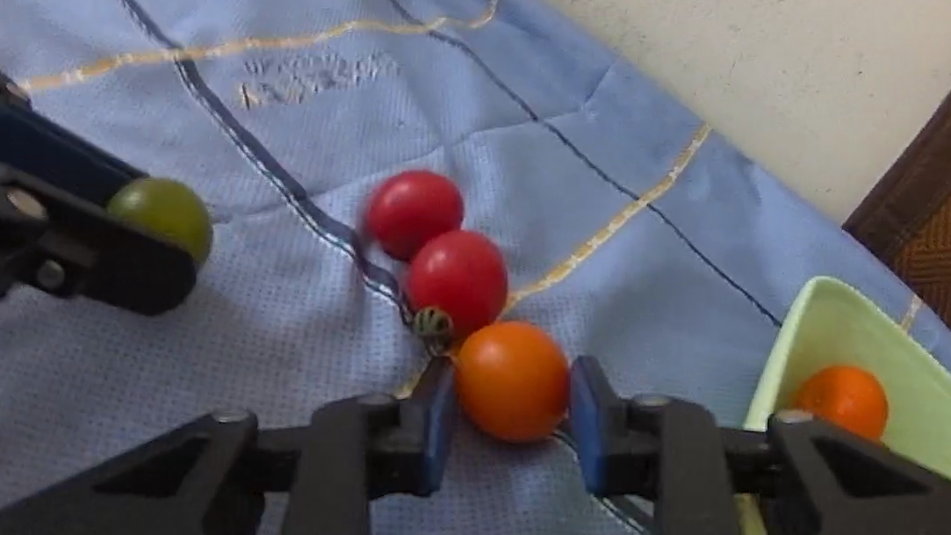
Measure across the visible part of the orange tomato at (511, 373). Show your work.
Physical size ≈ 3.0 cm
Opposite edges: (511, 321), (511, 442)
Apparent size = 442 - 321 = 121 px
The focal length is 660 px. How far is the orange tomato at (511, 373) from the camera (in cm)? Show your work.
Distance from the camera = focal length * physical size / apparent size = 660 * 3.0 / 121 = 16.4 cm
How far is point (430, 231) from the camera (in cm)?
19.2
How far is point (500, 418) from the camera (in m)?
0.153
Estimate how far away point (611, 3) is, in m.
0.397
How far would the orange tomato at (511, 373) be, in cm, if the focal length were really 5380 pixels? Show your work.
Distance from the camera = focal length * physical size / apparent size = 5380 * 3.0 / 121 = 133.4 cm
